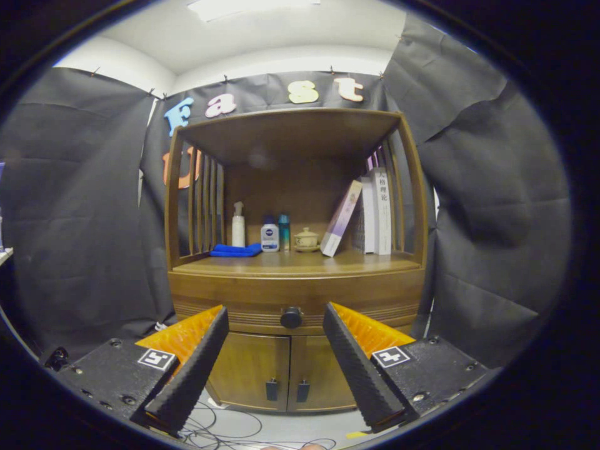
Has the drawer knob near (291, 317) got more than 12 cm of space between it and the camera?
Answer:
yes
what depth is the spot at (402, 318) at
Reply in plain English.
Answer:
The camera sees the spot at (402, 318) at a depth of 32.7 cm.
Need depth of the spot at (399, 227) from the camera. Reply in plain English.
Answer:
The spot at (399, 227) is at a depth of 49.4 cm.
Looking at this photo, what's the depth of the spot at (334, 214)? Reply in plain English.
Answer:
The spot at (334, 214) is at a depth of 66.5 cm.
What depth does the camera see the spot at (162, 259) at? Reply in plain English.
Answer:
From where the picture was taken, the spot at (162, 259) is about 101.6 cm away.
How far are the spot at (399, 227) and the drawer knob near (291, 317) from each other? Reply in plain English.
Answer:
The 3D distance between the spot at (399, 227) and the drawer knob near (291, 317) comes to 38.1 cm.
